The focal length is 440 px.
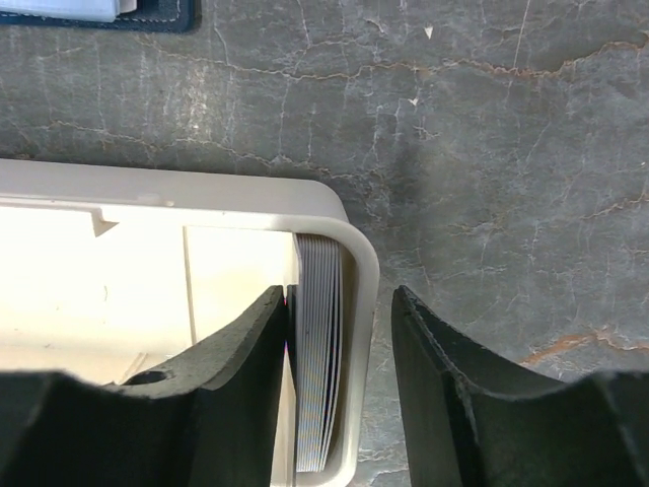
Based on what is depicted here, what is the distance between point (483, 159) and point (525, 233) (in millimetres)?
36

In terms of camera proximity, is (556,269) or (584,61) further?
(556,269)

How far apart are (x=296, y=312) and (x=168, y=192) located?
56 mm

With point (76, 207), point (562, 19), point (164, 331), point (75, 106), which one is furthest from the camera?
point (164, 331)

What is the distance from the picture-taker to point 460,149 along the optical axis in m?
0.164

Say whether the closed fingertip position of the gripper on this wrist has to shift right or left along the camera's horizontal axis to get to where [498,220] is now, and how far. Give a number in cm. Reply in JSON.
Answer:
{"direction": "right", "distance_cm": 6.4}

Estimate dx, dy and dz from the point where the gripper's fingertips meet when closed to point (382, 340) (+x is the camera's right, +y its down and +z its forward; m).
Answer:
(0.021, 0.026, 0.043)

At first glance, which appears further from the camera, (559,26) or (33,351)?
(33,351)

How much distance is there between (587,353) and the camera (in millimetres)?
188

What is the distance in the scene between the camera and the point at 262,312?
0.383 feet

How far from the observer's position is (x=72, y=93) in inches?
6.60

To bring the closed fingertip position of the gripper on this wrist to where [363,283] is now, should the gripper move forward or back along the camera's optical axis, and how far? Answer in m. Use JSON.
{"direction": "back", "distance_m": 0.023}

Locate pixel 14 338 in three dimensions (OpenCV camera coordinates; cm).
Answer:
(-13.4, 4.1, 19.5)

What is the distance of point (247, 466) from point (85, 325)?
5.57 inches

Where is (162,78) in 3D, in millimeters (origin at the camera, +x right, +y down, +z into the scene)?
(-59, -61, 164)

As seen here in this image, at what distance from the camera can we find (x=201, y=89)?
0.164 m

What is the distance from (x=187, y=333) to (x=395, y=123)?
12.3 centimetres

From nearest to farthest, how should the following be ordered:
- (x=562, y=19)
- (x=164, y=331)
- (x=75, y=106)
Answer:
1. (x=562, y=19)
2. (x=75, y=106)
3. (x=164, y=331)

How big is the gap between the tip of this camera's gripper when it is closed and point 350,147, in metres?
0.057

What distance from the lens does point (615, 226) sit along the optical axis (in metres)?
0.170

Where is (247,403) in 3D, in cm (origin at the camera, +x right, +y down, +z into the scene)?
(-1.4, 2.9, 8.0)

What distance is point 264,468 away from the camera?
95 mm

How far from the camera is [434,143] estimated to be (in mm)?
164

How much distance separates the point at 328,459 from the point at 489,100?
0.457ft

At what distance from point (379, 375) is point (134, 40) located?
167 mm

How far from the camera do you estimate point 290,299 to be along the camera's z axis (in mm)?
134

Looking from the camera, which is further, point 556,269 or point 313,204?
point 556,269
